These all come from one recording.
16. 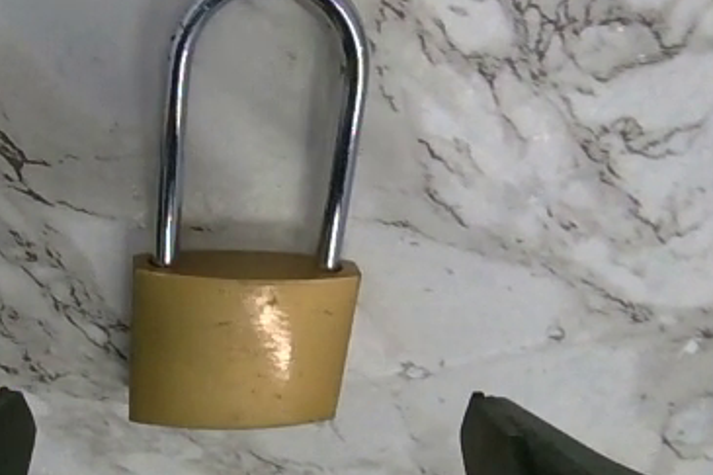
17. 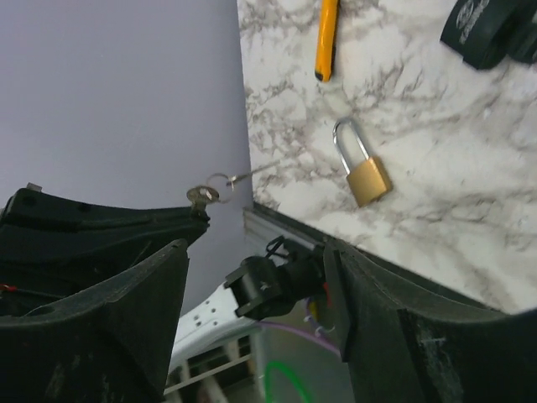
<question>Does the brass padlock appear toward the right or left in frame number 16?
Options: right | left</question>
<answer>left</answer>
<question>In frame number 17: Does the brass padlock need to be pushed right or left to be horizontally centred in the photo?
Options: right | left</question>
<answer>left</answer>
